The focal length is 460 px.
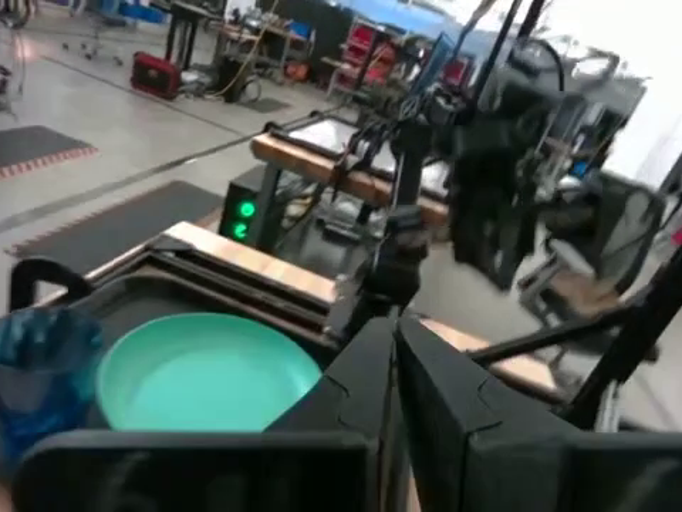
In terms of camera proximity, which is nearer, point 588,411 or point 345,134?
point 588,411

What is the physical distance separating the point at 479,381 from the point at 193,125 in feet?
16.29

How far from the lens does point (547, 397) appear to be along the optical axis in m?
0.74

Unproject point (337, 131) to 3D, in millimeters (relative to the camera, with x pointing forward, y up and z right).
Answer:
(2290, 616, -16)

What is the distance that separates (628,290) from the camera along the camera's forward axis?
87.90 inches

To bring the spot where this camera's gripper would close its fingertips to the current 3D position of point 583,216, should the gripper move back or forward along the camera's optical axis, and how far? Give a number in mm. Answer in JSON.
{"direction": "forward", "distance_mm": 296}

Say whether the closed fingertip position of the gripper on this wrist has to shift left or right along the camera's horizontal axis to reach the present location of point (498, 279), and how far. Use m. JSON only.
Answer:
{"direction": "right", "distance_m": 0.118}

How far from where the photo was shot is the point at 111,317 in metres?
0.62

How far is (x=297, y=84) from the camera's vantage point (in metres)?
5.56

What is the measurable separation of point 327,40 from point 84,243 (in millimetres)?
4037

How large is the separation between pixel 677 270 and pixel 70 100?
470.0cm

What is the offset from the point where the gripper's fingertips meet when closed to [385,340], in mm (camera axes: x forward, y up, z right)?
(-18, 3, -5)

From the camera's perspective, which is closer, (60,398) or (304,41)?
(60,398)

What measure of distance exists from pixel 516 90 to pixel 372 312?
1.285ft

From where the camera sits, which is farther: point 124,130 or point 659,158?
point 659,158

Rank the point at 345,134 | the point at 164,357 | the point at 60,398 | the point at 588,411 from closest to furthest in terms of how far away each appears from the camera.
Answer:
the point at 60,398
the point at 164,357
the point at 588,411
the point at 345,134

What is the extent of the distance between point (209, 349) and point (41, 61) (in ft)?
18.31

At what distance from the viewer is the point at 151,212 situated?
277.0 cm

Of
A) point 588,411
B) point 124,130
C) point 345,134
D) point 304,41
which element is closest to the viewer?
point 588,411

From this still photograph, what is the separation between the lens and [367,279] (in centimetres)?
68.7

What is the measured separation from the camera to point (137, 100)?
188.18 inches

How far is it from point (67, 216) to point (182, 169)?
118.3 centimetres

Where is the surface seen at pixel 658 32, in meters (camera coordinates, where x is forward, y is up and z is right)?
(4.207, 2.106, 2.990)

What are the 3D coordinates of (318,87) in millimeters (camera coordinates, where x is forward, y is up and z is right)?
(5501, 2004, -259)

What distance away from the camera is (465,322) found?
2.73 m

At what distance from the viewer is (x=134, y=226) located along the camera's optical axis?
2554 millimetres

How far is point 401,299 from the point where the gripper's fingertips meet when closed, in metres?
0.59
